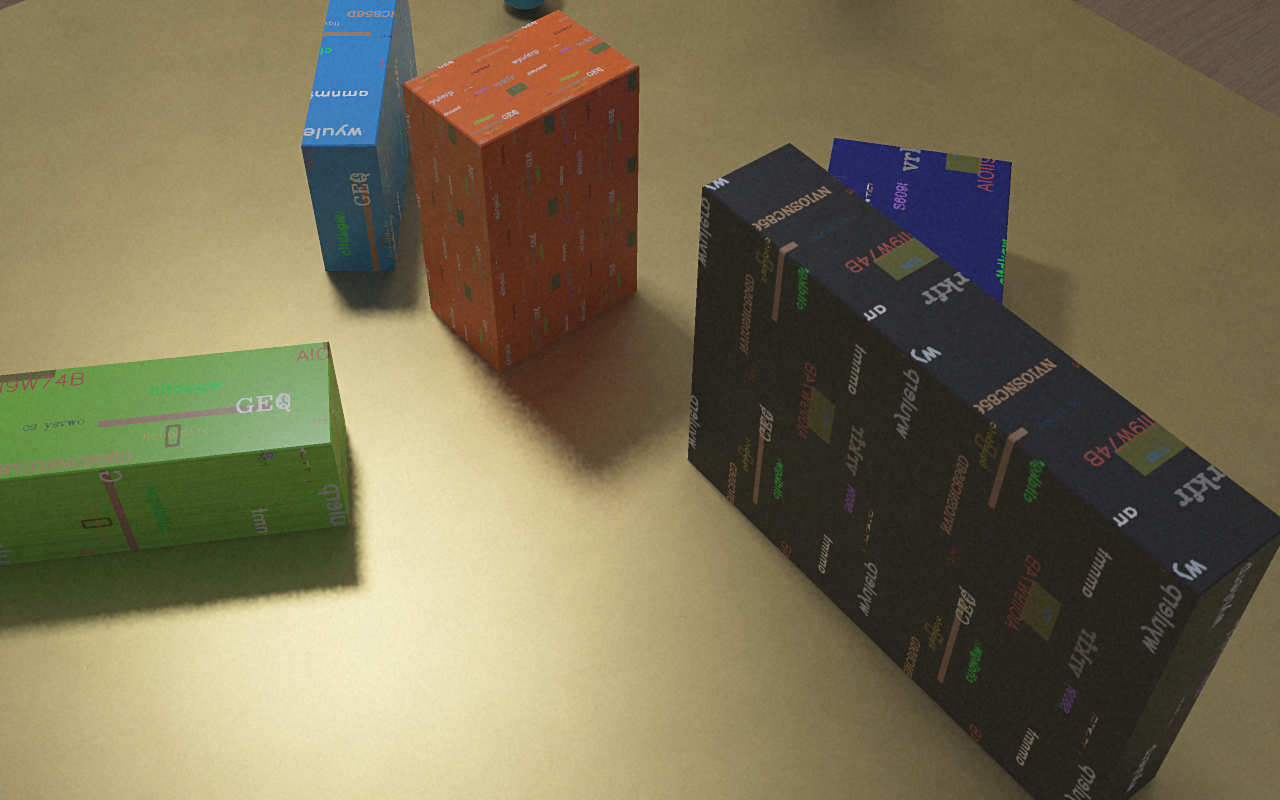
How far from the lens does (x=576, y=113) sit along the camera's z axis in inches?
29.58

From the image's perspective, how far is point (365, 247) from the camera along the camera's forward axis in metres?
0.874

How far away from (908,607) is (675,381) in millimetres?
209

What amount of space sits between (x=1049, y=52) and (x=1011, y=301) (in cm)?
25.0

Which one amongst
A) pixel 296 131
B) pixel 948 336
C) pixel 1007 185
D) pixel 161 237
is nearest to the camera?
pixel 948 336

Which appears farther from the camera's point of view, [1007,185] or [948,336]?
[1007,185]

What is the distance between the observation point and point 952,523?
62.1 cm

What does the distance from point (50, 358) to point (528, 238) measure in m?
0.278

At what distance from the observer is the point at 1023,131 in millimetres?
981

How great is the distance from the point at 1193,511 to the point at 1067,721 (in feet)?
0.399

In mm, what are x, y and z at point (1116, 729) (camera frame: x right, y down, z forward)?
(185, 128, 594)

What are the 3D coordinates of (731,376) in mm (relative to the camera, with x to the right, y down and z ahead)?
(43, -11, 715)

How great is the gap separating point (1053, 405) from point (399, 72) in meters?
0.497

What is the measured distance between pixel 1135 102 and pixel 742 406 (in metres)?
0.442

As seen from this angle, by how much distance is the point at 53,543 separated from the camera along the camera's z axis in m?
0.740

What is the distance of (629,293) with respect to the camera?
0.875 m

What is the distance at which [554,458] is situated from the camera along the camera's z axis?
0.796 metres

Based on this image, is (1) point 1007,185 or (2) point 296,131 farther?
(2) point 296,131

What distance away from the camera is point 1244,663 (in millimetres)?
717

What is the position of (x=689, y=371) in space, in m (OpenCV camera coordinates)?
(0.027, -0.016, 0.838)

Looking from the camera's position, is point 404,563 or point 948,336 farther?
point 404,563

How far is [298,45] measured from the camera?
1.035 m

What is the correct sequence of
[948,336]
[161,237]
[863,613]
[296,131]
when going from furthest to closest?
1. [296,131]
2. [161,237]
3. [863,613]
4. [948,336]
